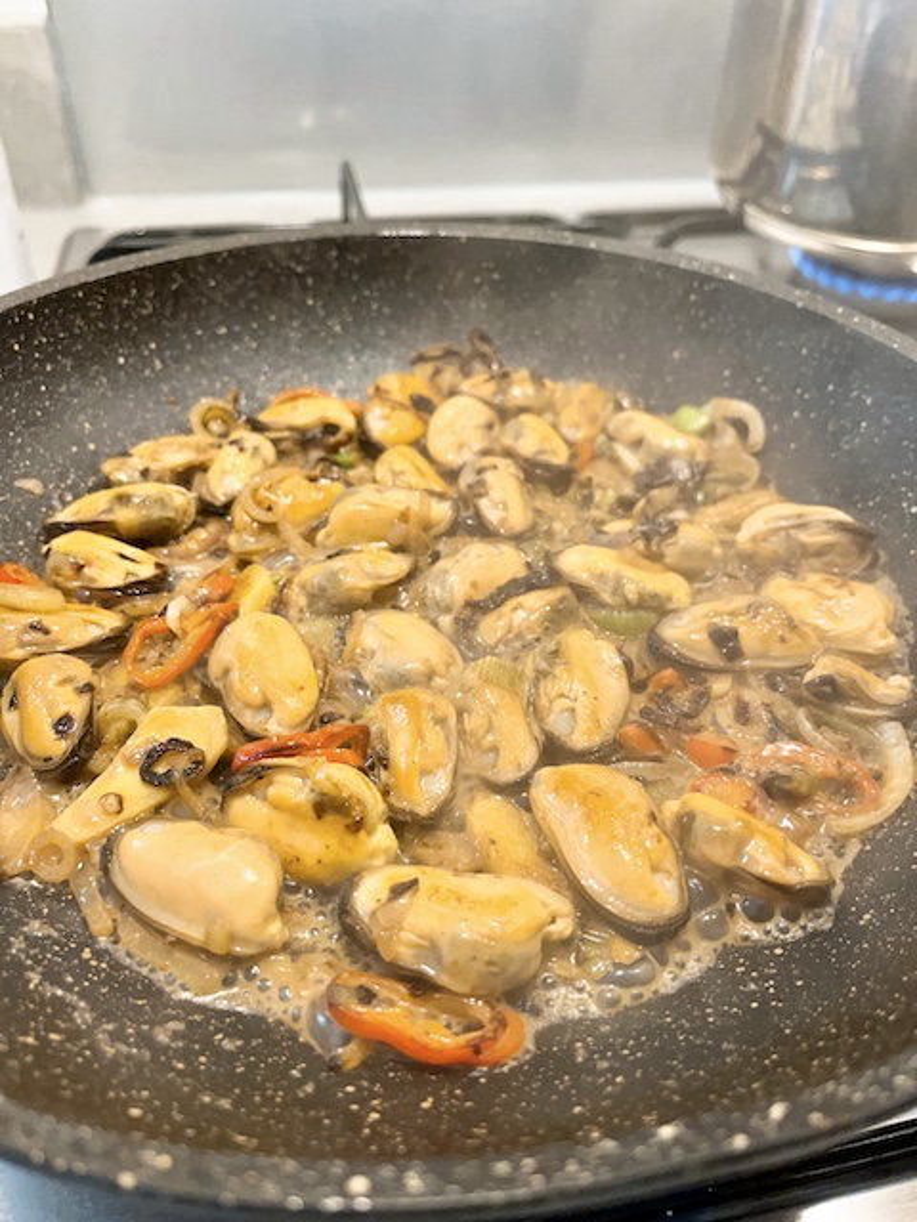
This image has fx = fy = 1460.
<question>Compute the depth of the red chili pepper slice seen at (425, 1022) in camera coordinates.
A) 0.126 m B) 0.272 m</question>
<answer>B</answer>
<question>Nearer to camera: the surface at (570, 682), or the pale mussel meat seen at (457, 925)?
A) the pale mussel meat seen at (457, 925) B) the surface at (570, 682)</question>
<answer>A</answer>
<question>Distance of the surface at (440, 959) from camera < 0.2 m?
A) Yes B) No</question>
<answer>B</answer>
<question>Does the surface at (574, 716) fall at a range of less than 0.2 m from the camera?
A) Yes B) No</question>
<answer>B</answer>
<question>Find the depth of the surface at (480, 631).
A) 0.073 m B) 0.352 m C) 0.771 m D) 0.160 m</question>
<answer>B</answer>
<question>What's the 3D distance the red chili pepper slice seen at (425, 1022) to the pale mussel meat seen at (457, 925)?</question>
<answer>0.019 m</answer>
